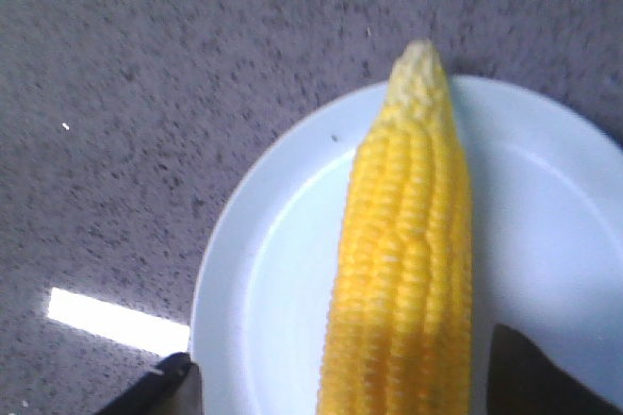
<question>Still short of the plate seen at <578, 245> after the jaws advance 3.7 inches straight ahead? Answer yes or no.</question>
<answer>no</answer>
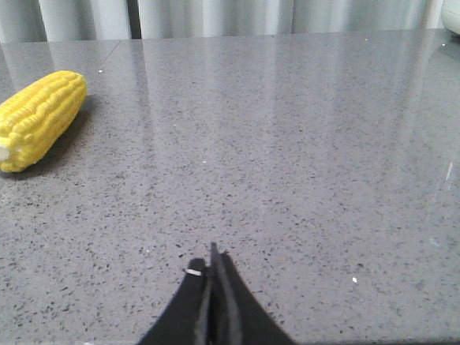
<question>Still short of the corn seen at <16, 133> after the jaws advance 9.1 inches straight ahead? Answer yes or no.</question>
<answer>no</answer>
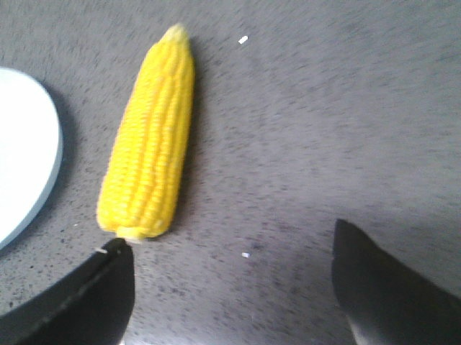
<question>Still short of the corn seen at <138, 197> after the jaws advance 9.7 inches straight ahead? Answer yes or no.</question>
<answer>no</answer>
